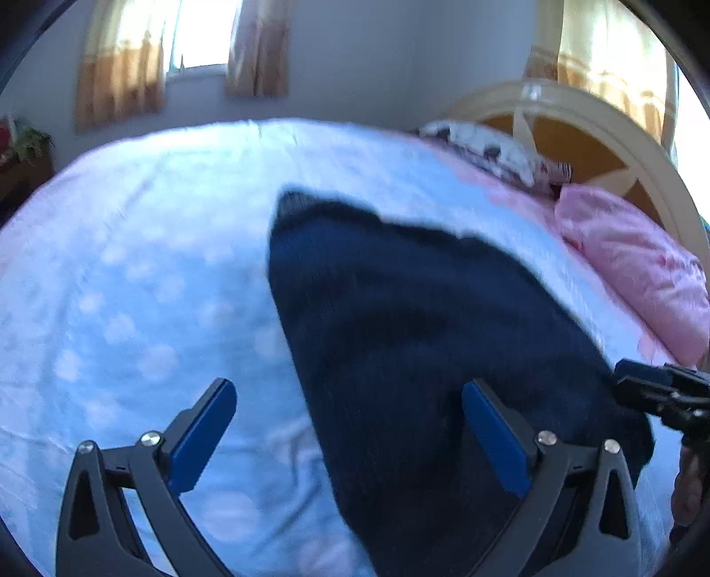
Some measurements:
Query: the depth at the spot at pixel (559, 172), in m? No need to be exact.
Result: Depth: 0.65 metres.
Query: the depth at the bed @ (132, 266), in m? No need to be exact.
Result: Depth: 0.20 metres.
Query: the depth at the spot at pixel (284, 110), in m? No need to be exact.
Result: Depth: 1.38 metres.
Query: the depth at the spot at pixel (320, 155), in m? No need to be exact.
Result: Depth: 0.51 metres.
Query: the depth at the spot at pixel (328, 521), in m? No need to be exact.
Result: Depth: 0.10 metres.
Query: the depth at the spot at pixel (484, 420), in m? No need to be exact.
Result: Depth: 0.09 metres.
